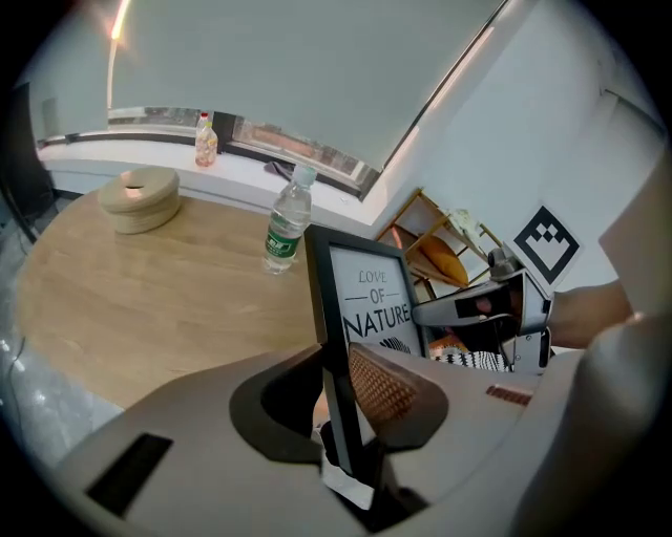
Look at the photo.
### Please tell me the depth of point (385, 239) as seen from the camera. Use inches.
The camera is 38.8 inches from point (385, 239).

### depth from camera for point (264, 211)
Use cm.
It's roughly 76.6 centimetres from the lens.

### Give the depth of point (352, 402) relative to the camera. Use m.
I'd say 0.097 metres.

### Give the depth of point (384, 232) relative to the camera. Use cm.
Approximately 92.6 centimetres.

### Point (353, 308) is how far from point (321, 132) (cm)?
Roughly 92.7 centimetres in a straight line.

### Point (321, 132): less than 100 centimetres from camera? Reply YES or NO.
YES.

